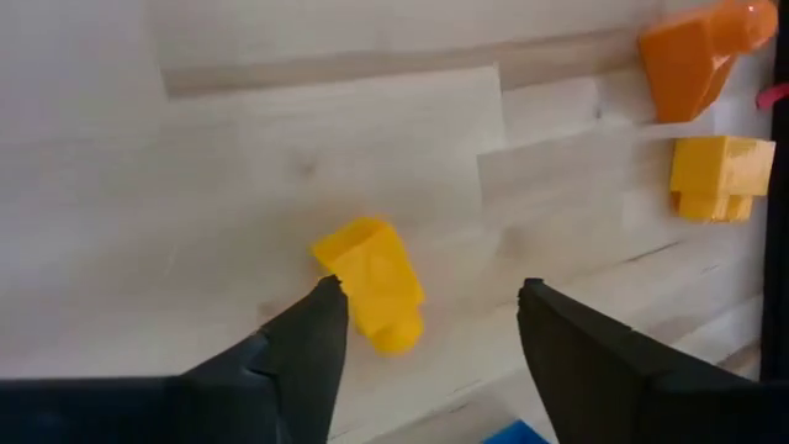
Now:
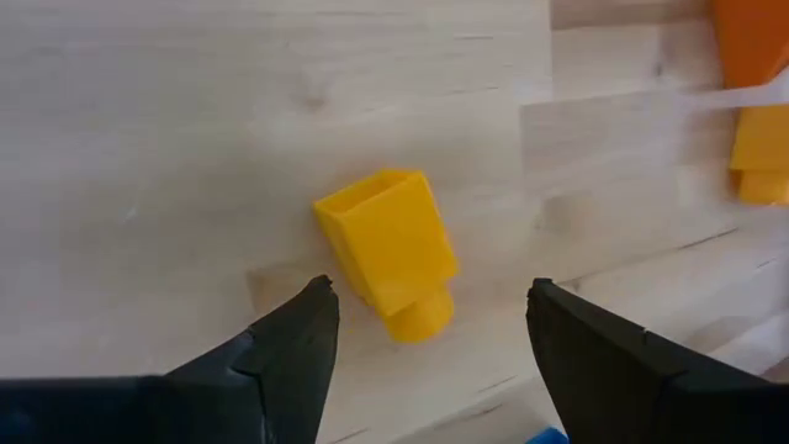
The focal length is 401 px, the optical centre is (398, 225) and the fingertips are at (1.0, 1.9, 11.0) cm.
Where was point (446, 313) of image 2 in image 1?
[418, 331]
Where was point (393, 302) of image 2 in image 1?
[373, 324]
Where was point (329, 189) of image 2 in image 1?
[321, 234]
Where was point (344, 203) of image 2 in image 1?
[332, 248]
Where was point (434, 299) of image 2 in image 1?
[407, 320]
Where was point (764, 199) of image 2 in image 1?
[701, 215]
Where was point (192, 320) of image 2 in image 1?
[215, 342]
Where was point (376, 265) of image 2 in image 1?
[358, 298]
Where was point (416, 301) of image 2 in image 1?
[392, 322]
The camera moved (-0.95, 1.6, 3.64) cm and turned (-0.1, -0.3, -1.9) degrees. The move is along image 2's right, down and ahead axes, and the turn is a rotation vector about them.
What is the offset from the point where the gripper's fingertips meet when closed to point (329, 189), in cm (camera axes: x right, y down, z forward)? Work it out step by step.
Match in image 1: (321, 234)
Lens distortion: small
Corrected for the turn = (321, 234) rotated by (0.1, 0.3, 1.9) degrees = (323, 231)
Parallax in y = 231 - 189 = 42 px
Pixels from centre = 231 - 225 = 6 px
Depth = (focal length · move down - pixels from centre · move ahead) / parallax = (401 · 1.6 - 6 · 3.64) / 42 = (641.6 - 21.84) / 42 = 619.76 / 42 = 14.8 cm
Right of the camera = (x - centre x) · depth / focal length = (329 - 398) · 14.8 / 401 = -2.5 cm
Down from the camera = (y - centre y) · depth / focal length = (189 - 225) · 14.8 / 401 = -1.3 cm
From the fingertips = (right, down, depth) - fingertips = (-2.5, -1.3, 14.8) - (1.0, 1.9, 11.0) = (-3.5, -3.2, 3.8) cm
If I closed now, would that point be between the fingertips? no
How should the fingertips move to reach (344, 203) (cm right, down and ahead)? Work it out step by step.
Match in image 1: (332, 248)
Lens distortion: small
Corrected for the turn = (332, 248) rotated by (0.1, 0.3, 1.9) degrees = (333, 245)
Parallax in y = 245 - 203 = 42 px
Pixels from centre = 245 - 225 = 20 px
Depth = (focal length · move down - pixels from centre · move ahead) / parallax = (401 · 1.6 - 20 · 3.64) / 42 = (641.6 - 72.8) / 42 = 568.8 / 42 = 13.5 cm
Right of the camera = (x - centre x) · depth / focal length = (344 - 398) · 13.5 / 401 = -1.8 cm
Down from the camera = (y - centre y) · depth / focal length = (203 - 225) · 13.5 / 401 = -0.7 cm
From the fingertips = (right, down, depth) - fingertips = (-1.8, -0.7, 13.5) - (1.0, 1.9, 11.0) = (-2.8, -2.6, 2.5) cm
If I closed now, would that point be between the fingertips? no
